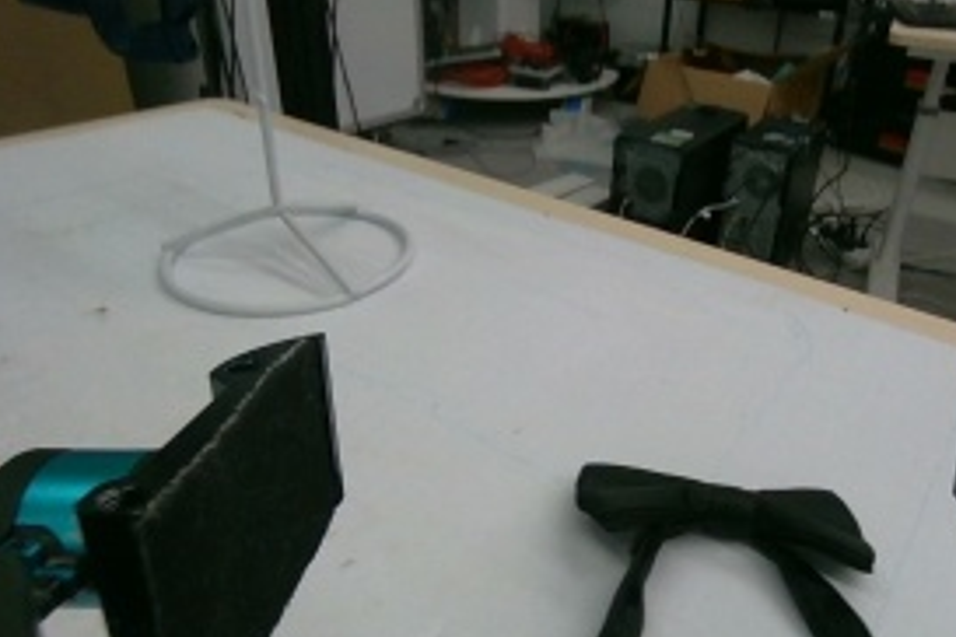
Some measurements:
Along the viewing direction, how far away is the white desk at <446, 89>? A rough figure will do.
284 cm
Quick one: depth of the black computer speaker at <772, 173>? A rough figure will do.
172 cm
